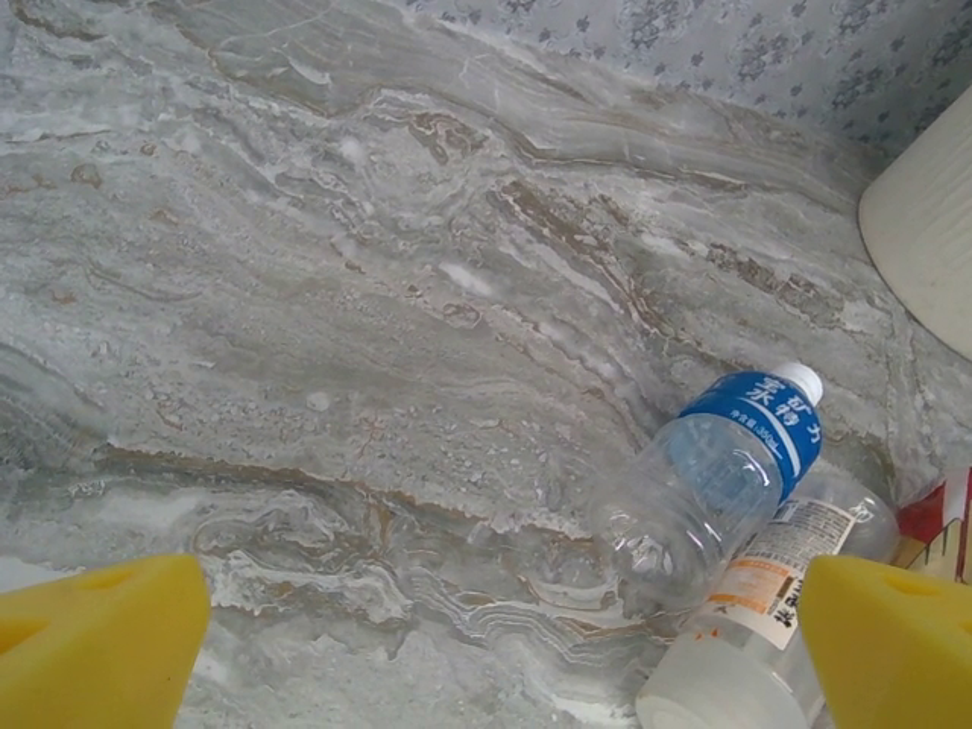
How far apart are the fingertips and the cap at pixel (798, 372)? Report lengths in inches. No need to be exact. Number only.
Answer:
11
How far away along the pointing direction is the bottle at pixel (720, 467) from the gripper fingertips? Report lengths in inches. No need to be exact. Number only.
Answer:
6
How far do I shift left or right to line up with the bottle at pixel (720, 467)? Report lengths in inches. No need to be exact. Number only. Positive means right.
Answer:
4
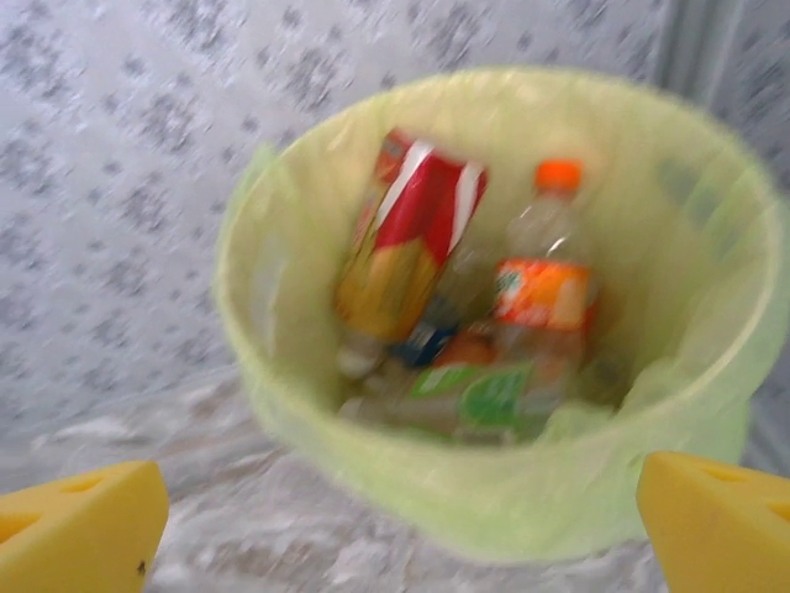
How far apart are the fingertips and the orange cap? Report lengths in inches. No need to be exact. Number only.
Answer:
11
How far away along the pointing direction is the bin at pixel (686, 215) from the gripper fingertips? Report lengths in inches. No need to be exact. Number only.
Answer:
7
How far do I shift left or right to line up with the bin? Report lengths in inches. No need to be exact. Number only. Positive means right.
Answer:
6
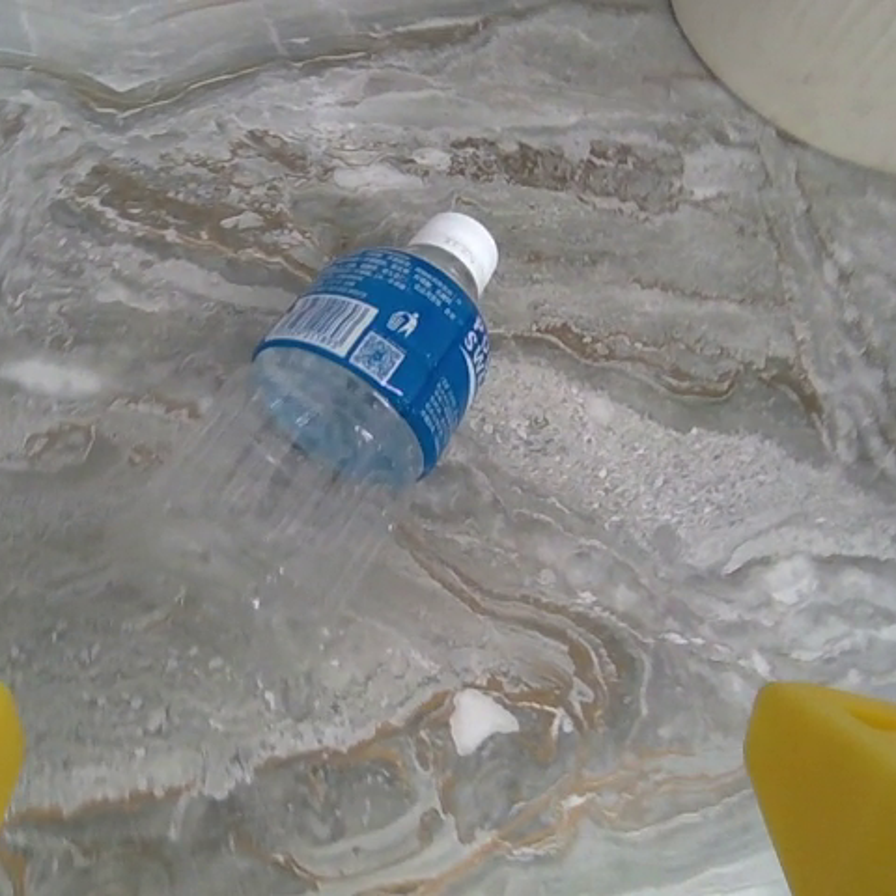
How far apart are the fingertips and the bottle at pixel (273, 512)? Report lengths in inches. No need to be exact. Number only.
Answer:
6
